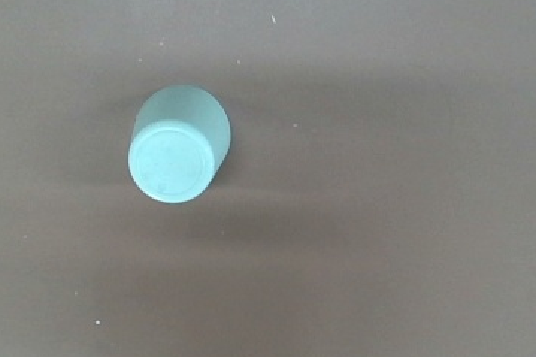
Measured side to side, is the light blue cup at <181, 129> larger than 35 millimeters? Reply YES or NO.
YES.
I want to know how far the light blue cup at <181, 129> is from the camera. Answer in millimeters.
It's roughly 366 millimeters from the lens.
